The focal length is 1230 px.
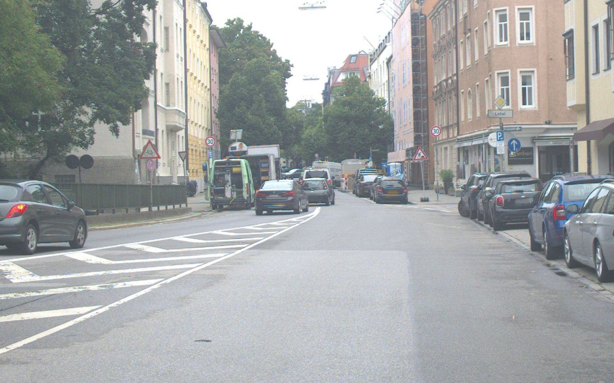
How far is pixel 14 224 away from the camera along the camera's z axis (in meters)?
23.3

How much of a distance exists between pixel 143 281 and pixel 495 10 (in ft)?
189

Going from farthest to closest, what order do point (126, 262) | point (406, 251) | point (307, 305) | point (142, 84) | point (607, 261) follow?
1. point (142, 84)
2. point (406, 251)
3. point (126, 262)
4. point (607, 261)
5. point (307, 305)

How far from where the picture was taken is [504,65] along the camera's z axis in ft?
218

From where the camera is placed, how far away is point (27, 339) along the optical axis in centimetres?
1151

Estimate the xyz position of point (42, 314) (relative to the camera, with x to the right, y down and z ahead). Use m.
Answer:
(-2.88, 1.33, 13.44)

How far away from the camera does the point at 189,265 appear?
20805 mm

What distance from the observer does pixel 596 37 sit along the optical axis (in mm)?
48402

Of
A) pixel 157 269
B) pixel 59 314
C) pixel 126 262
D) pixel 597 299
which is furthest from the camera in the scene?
pixel 126 262

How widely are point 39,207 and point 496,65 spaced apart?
51.7 metres

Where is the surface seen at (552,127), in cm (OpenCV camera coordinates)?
(1307, -341, 6554)

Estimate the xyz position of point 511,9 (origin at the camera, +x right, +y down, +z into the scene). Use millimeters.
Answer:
(11009, -9726, 66159)

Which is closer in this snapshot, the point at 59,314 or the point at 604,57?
the point at 59,314

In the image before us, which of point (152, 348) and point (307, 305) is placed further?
point (307, 305)

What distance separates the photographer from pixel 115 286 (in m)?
16.9

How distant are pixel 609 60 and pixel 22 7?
77.2ft

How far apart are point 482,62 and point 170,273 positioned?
62.8 meters

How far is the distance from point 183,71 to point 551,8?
24691 mm

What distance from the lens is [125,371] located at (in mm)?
9620

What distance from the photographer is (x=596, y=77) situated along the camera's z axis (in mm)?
48434

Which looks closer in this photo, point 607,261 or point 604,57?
point 607,261

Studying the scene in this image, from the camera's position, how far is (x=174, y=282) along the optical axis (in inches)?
696

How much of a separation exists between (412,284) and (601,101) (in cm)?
3232
